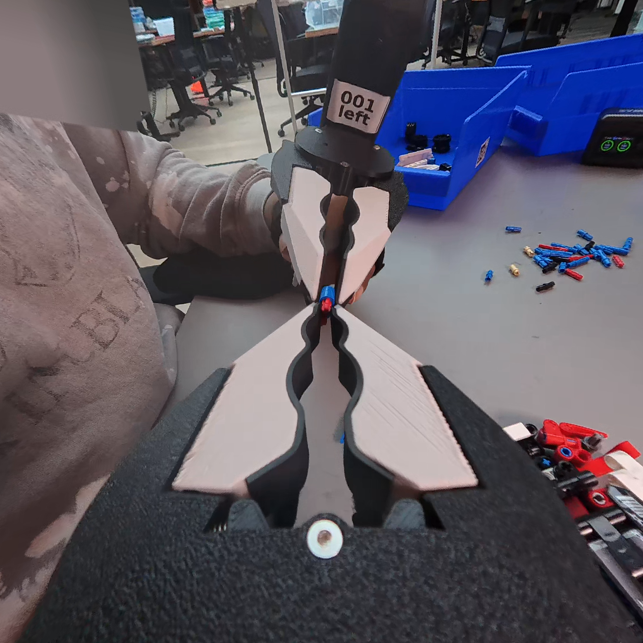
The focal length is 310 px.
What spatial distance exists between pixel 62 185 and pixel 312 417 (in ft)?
0.792

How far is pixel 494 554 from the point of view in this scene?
47 mm

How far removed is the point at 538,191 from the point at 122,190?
19.86 inches

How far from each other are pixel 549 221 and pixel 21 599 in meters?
0.539

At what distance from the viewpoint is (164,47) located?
3.811 metres

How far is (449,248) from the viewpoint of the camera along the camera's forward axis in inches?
13.85

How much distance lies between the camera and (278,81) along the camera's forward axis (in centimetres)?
292.9

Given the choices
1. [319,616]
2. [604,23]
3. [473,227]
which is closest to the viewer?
[319,616]

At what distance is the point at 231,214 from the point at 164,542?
329 millimetres

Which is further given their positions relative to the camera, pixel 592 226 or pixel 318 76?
pixel 318 76

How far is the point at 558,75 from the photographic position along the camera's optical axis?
58.0cm

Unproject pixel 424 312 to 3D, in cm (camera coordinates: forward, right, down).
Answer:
(28.4, 9.5, -0.7)

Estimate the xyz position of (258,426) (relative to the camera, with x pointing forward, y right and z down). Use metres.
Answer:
(0.075, -0.015, 0.026)

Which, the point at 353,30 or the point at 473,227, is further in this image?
the point at 473,227

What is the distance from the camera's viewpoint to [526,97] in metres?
0.600

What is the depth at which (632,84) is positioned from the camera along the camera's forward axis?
42.6cm

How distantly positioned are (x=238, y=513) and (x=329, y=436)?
6.32 inches

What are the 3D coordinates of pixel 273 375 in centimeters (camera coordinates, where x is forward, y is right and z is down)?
(9.2, -1.4, 1.6)

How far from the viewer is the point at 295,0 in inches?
73.86

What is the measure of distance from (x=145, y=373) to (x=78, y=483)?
3.09 inches

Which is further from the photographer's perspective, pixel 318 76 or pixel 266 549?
pixel 318 76

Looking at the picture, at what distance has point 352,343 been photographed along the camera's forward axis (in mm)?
106

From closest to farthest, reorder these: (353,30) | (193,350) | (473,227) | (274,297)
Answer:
(353,30), (193,350), (274,297), (473,227)
